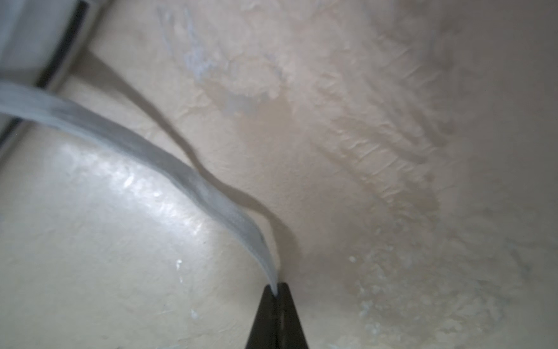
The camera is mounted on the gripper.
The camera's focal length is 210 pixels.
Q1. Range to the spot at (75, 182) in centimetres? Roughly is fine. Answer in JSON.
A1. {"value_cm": 8}

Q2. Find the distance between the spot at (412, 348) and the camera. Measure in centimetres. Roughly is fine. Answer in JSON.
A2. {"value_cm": 12}

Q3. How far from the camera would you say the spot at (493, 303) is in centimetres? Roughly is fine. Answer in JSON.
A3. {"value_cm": 11}

